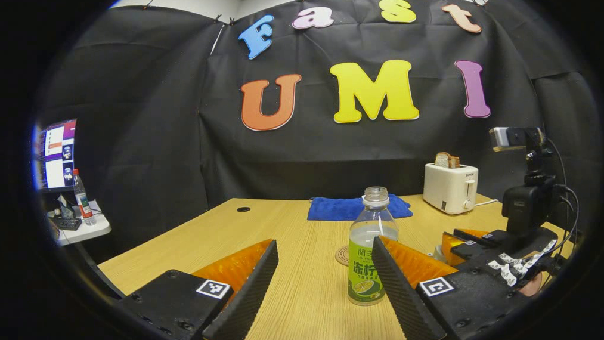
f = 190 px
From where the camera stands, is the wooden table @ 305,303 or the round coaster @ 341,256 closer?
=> The wooden table
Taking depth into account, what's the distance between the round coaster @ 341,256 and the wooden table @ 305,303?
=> 148 mm
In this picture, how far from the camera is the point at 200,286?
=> 67 mm
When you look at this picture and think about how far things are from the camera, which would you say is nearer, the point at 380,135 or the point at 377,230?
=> The point at 377,230
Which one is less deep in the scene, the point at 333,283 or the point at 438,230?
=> The point at 333,283
